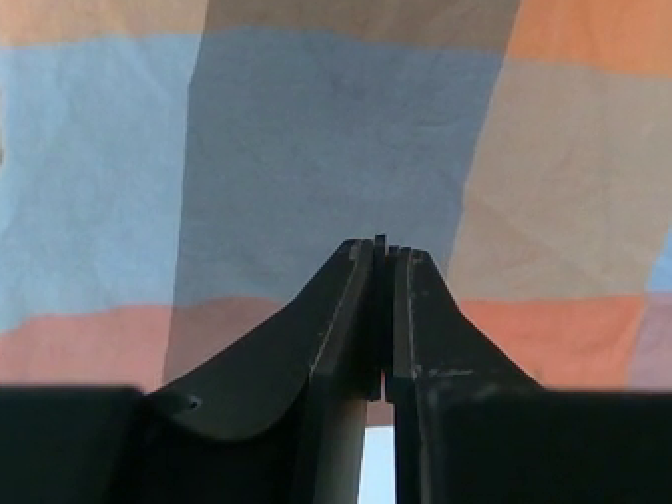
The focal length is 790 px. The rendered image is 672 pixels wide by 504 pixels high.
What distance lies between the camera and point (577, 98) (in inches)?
10.65

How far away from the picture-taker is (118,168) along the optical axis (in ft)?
0.797

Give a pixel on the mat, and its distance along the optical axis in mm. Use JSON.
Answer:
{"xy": [433, 28], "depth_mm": 241}

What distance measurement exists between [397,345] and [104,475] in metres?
0.057

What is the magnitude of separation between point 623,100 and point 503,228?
0.066 metres

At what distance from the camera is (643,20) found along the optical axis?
0.838 ft

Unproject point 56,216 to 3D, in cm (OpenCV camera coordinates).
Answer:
(-8.4, -1.1, 24.7)

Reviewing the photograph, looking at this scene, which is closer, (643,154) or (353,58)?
(353,58)

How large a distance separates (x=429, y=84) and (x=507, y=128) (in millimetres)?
37

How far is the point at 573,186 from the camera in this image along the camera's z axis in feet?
0.970

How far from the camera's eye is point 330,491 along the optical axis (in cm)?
10.8

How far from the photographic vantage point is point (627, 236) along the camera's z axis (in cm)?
31.9

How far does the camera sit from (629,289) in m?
0.339

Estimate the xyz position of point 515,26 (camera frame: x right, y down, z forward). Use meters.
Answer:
(0.059, -0.074, 0.247)

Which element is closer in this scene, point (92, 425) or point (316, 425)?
point (92, 425)

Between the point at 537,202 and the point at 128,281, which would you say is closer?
the point at 128,281

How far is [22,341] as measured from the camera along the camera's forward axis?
0.274 metres

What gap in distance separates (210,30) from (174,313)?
107 millimetres
